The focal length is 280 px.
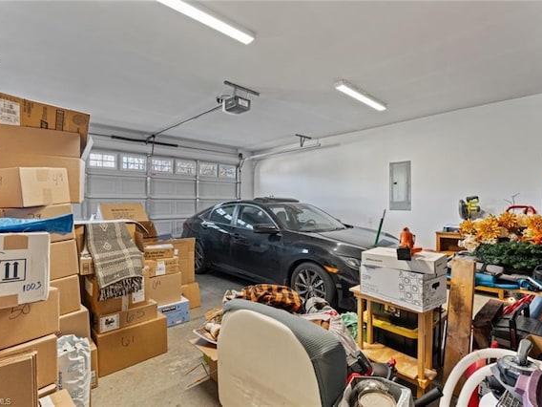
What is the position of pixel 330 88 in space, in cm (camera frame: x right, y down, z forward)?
(81, -156, 377)

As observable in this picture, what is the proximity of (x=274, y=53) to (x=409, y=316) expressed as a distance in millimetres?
2654

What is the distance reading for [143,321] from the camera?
7.20ft

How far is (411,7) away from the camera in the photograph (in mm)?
2138

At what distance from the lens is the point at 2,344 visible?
43.5 inches

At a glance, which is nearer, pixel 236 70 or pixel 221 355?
pixel 221 355

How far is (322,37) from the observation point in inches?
101

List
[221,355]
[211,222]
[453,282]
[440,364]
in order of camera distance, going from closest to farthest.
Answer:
[221,355] < [453,282] < [440,364] < [211,222]

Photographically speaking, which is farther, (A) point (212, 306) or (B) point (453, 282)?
(A) point (212, 306)

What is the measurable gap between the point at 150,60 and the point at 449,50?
10.2 feet

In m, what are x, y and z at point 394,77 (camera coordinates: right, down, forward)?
(1.53, -1.55, 3.41)

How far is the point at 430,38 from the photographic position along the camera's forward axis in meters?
2.56

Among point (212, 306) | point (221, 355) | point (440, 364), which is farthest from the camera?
point (212, 306)

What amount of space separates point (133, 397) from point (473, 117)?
18.2 ft

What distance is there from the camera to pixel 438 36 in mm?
2532

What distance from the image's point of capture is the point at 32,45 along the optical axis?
2757 millimetres

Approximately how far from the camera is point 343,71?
3.24 m

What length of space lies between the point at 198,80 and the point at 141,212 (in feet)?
5.91

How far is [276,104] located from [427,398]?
4.20m

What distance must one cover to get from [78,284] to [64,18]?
2154 mm

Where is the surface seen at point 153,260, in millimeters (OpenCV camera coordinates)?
(-1164, 562, 2779)

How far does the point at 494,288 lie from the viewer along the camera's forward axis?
1.44m

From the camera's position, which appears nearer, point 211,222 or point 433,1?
point 433,1
